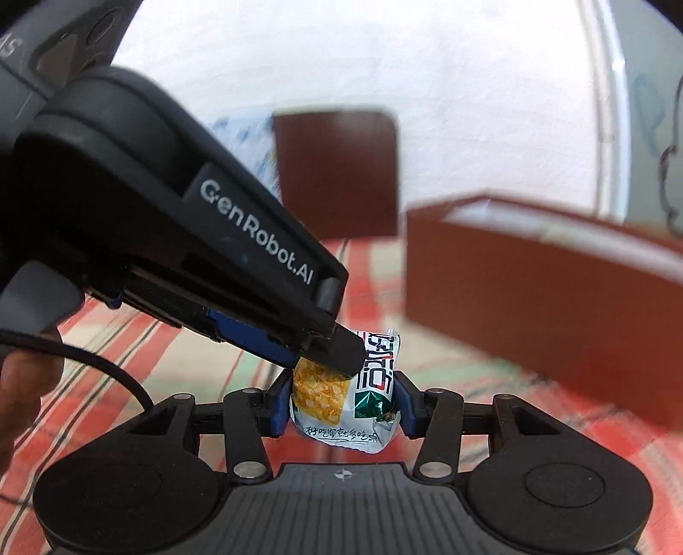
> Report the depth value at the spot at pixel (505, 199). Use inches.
13.0
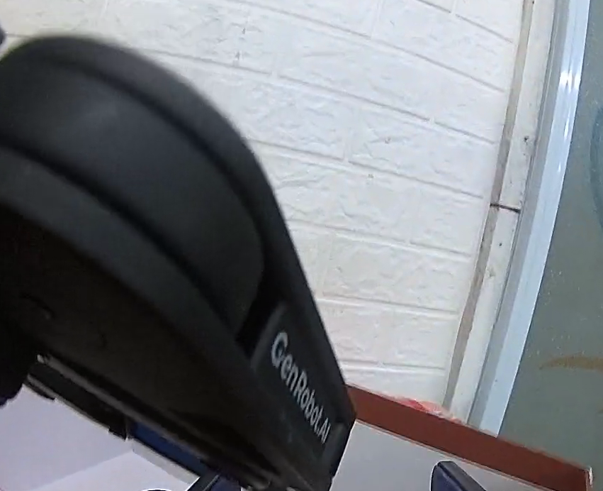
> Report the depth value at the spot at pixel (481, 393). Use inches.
24.6
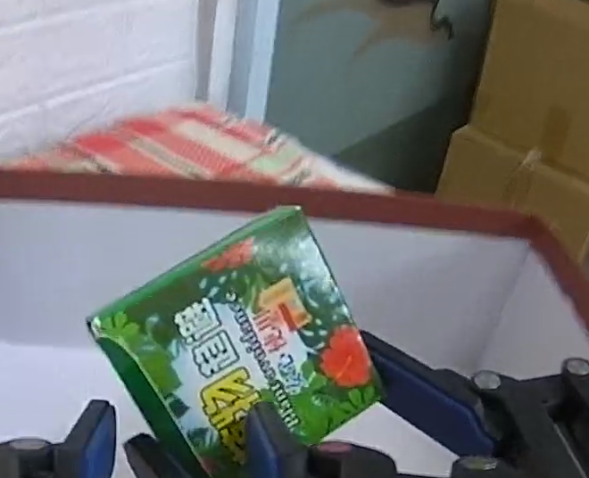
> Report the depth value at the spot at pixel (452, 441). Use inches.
6.4
